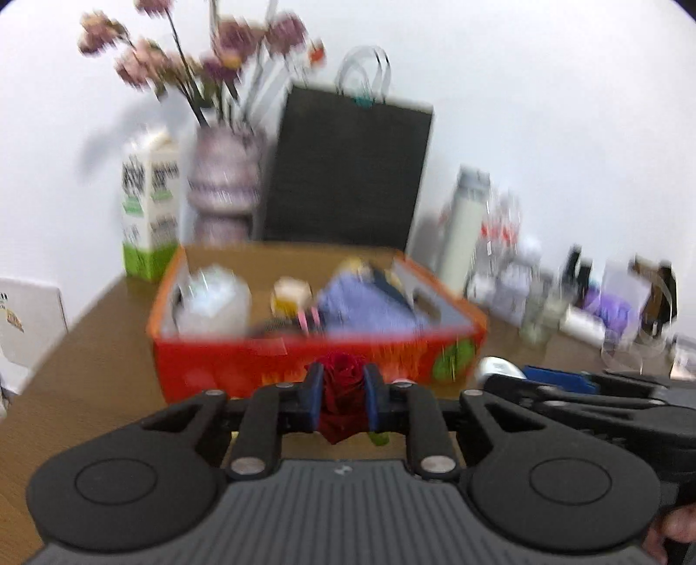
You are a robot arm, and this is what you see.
(1) Along the viewing direction, how far away is the surface at <536, 324>?
Solution: The depth is 457 mm.
(2) Which lies at a shorter distance from the camera: the surface at <483, 336> or the surface at <207, 437>?
Solution: The surface at <207, 437> is closer to the camera.
(3) How far does the surface at <333, 63> lie from the point of view of this shot?
Solution: Estimated at 514 mm.
(4) What is the distance between the camera and the surface at <459, 107>?
Solution: Estimated at 578 mm.
(5) is the surface at <290, 294> more distant from the lens than the surface at <203, 282>
True or false?
Solution: True.
(6) Judging from the image, how far is the surface at <333, 63> from the surface at <290, 294>?
Solution: It comes to 457 mm.
(7) Could you tell me how far apart the surface at <536, 324> and the surface at <203, 282> really are?
Solution: It's about 487 mm.
